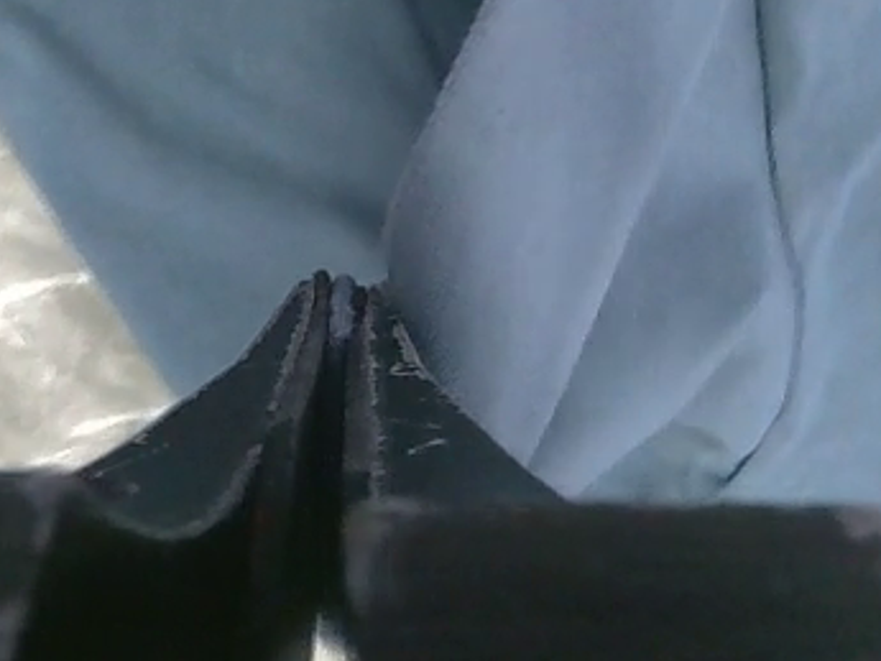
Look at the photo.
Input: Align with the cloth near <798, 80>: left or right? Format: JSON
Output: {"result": "right"}
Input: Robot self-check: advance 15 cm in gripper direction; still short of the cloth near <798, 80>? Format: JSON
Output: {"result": false}
